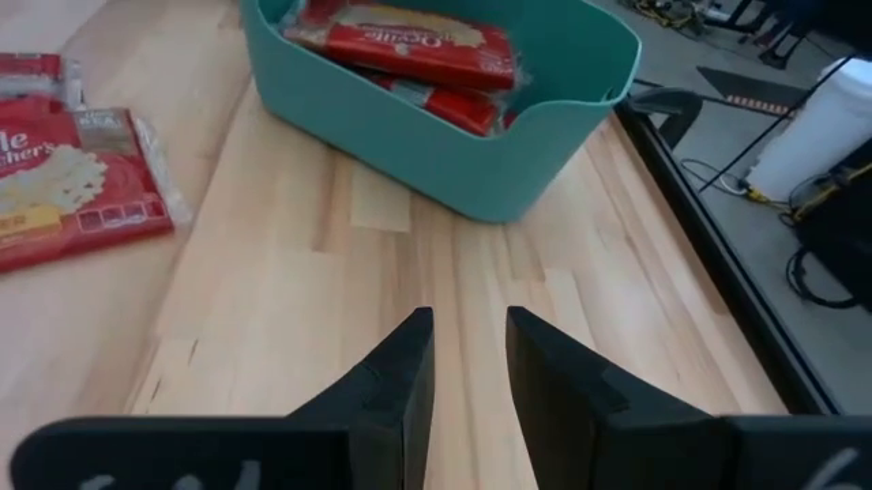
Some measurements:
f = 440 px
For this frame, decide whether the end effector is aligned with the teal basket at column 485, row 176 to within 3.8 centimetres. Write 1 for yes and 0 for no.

1

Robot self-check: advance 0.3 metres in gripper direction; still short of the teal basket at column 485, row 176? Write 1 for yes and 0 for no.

0

